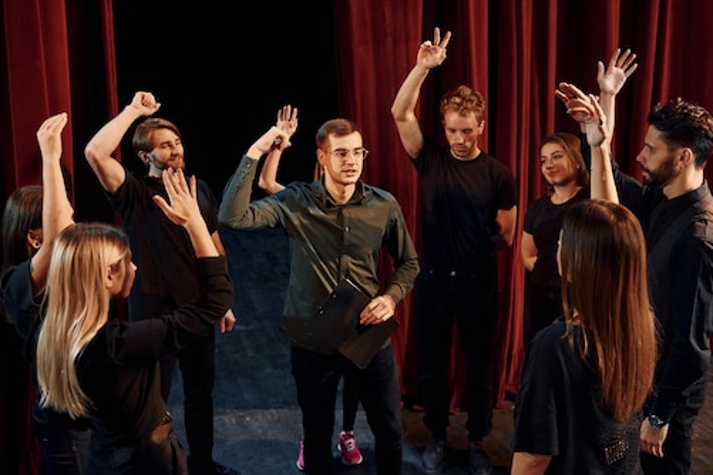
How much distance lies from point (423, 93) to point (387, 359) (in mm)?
1340

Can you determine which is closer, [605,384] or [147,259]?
[605,384]

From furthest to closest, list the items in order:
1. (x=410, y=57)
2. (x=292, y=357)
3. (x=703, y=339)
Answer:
(x=410, y=57)
(x=292, y=357)
(x=703, y=339)

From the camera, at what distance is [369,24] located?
3219mm

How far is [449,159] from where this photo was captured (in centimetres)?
306

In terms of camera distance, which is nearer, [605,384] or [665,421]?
[605,384]

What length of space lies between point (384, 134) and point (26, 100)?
139cm

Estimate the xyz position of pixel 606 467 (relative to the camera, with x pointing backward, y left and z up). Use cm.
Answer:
(-164, -53, -48)

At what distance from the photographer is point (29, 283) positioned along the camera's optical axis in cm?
207

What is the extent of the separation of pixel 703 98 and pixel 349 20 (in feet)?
6.69

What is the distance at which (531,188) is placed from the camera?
3685mm

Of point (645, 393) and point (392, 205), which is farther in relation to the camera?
point (392, 205)

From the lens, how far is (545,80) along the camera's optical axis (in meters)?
3.55

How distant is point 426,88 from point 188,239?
1298 mm

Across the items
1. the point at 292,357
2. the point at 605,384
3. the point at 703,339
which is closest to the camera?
the point at 605,384

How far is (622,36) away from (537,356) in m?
2.70

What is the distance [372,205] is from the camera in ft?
8.63

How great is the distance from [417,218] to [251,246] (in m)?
2.87

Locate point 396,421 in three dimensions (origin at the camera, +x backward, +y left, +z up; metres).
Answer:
(-2.62, -0.13, -0.61)

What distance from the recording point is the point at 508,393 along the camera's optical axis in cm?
377

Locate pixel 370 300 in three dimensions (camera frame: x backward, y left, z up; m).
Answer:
(-2.58, -0.05, -0.21)

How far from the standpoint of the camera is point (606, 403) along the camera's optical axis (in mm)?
1579

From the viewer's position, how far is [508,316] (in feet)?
12.0
